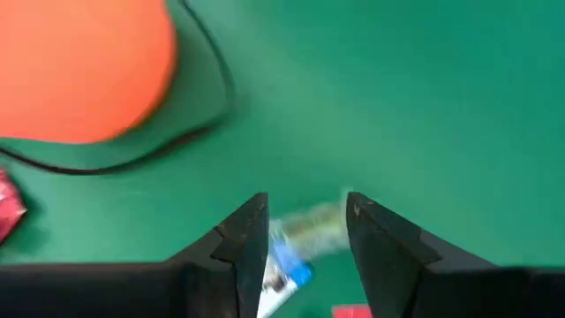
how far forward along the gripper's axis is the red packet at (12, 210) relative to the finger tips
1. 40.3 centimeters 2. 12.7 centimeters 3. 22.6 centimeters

2

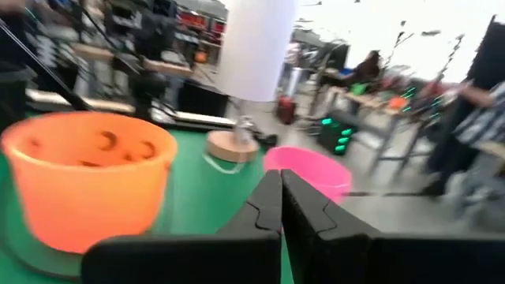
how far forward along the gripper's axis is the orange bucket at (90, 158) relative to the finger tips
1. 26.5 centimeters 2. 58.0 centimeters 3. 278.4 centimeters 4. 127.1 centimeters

1

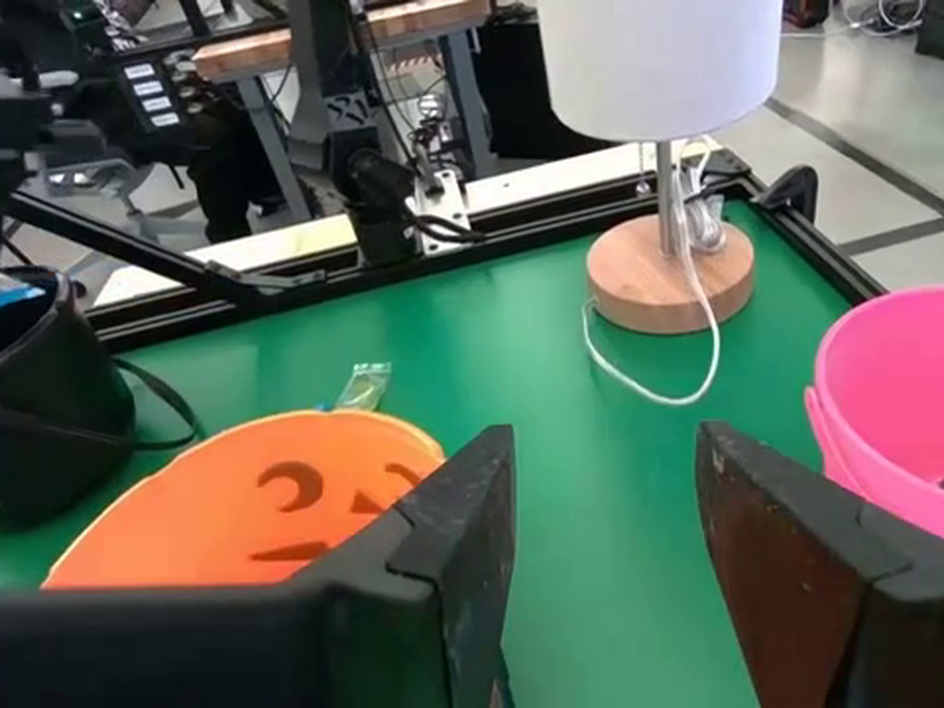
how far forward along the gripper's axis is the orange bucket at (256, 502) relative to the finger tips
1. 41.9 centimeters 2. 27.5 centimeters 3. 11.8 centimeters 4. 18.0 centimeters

4

